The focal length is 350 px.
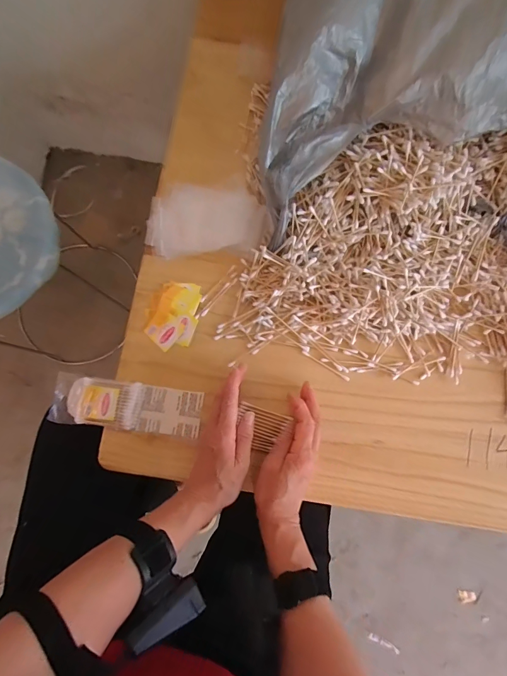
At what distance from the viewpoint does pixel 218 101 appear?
51.9 centimetres

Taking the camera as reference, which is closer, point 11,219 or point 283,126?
point 283,126

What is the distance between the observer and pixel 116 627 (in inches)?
11.55

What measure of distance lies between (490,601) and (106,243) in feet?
4.432

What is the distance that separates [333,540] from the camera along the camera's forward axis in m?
0.856

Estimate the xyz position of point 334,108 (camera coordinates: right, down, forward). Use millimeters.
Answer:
(99, -282, 434)

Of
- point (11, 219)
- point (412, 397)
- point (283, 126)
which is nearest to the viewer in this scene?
point (283, 126)

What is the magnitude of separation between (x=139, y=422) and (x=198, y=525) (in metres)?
0.154

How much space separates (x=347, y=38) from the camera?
0.382 meters

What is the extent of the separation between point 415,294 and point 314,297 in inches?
5.04

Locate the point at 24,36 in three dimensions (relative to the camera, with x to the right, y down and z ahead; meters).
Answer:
(-0.485, -0.637, 0.749)

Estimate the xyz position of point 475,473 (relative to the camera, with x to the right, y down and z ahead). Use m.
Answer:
(0.275, 0.168, 0.439)

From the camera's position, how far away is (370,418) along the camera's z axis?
0.452m

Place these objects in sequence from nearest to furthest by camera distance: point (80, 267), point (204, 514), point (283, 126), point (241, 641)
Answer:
point (241, 641)
point (204, 514)
point (283, 126)
point (80, 267)

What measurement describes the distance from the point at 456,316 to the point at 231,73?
480 millimetres

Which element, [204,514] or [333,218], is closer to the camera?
[204,514]

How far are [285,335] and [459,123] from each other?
12.70 inches

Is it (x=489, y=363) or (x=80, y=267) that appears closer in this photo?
(x=489, y=363)

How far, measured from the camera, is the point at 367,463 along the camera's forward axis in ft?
1.451

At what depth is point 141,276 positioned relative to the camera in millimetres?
491

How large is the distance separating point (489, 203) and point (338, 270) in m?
0.217

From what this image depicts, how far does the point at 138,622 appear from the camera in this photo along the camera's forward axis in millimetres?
299

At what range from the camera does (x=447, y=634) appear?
2.704ft
